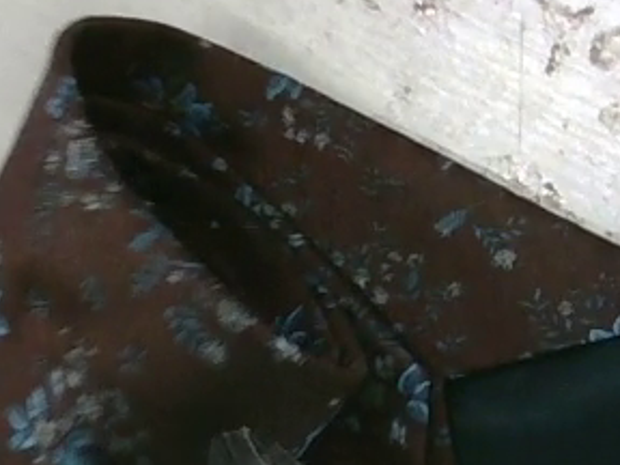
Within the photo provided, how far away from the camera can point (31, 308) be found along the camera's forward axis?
0.165 m

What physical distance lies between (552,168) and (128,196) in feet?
0.292

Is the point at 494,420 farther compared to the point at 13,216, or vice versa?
the point at 494,420

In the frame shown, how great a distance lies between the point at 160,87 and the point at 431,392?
0.091m

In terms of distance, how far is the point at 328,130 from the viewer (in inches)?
8.50

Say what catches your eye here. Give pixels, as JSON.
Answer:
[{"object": "tie", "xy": [188, 244]}]

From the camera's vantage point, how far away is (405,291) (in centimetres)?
20.8

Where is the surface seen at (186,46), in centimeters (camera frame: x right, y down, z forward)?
(-2.9, -4.2, 21.6)

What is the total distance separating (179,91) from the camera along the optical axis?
21.9 cm

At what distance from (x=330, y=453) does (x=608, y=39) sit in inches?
3.90

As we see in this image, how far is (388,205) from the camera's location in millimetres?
211

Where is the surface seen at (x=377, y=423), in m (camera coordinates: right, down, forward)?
(0.014, 0.040, 0.201)

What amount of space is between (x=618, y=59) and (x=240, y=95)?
0.253ft

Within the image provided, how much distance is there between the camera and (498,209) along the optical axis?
20.2 cm

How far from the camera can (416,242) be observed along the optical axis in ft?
0.683

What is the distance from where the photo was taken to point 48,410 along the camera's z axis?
0.532 feet

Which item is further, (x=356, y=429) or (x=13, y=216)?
(x=356, y=429)

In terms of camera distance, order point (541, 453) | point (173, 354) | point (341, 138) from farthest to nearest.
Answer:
1. point (341, 138)
2. point (541, 453)
3. point (173, 354)
